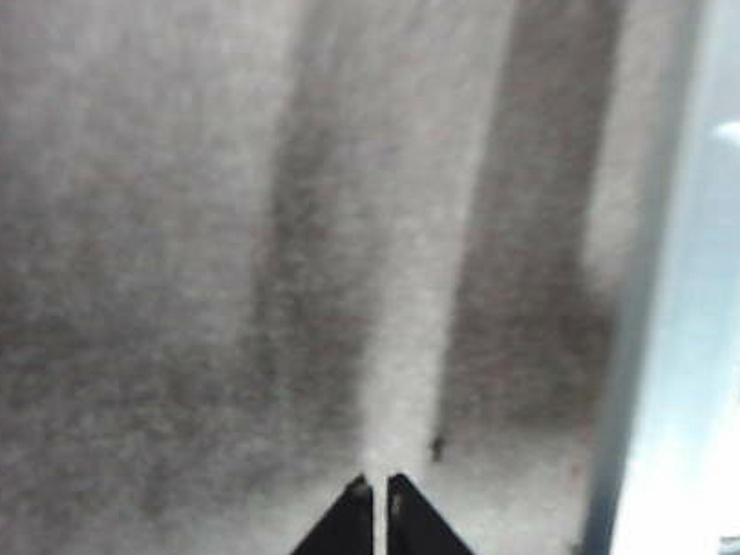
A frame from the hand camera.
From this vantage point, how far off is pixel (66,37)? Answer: 4.1 in
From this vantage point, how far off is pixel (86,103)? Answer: 4.2 in
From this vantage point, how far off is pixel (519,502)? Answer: 6.5 in
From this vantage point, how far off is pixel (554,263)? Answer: 6.4 in
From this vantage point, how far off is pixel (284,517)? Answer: 5.2 in
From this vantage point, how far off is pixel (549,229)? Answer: 6.4 in
